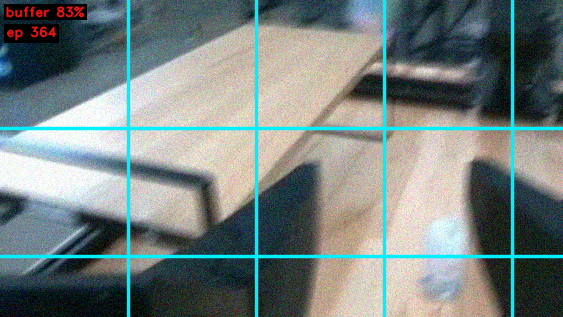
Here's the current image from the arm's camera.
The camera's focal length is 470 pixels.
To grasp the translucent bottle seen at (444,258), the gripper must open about 32 millimeters.
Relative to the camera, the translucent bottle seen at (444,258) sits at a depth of 369 millimeters.
